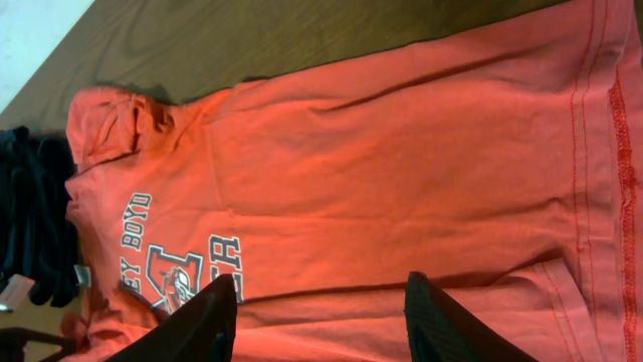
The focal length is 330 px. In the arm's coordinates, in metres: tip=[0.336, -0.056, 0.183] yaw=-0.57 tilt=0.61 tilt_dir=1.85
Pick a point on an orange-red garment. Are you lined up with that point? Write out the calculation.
Orange-red garment: at (434, 157)
Where the gripper would land if lowered straight down: (430, 214)
Error right in the picture ≈ 0.003 m
Error up in the picture ≈ 0.046 m
Picture right, in the arm's axes = (cos(yaw), sin(yaw)) = (cos(-0.57), sin(-0.57)) = (0.842, -0.540)
Picture up, in the arm's axes = (-sin(yaw), cos(yaw)) = (0.540, 0.842)
Move = error right * picture right + error up * picture up = 0.003 * (0.842, -0.540) + 0.046 * (0.540, 0.842) = (0.027, 0.037) m
Target = tip + move = (0.336, -0.056) + (0.027, 0.037) = (0.363, -0.019) m
Length of the move = sqrt(0.027^2 + 0.037^2) = 0.046 m
Lined up (within 0.02 m)? 0.046 >= 0.02, so no
